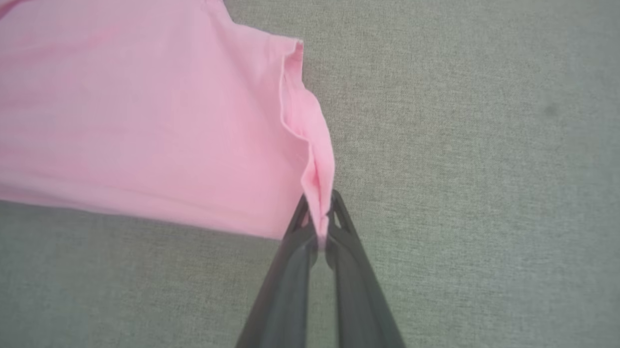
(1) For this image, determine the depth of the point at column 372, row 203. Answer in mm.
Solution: 154 millimetres, roughly.
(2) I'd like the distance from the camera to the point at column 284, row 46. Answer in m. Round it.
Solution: About 0.17 metres from the camera.
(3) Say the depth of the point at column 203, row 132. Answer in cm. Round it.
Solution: Maybe 16 centimetres.
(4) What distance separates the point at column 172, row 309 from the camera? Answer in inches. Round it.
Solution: Close to 6 inches.
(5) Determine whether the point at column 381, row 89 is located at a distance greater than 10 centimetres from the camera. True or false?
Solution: True.
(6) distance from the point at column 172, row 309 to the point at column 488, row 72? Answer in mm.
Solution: approx 271 millimetres
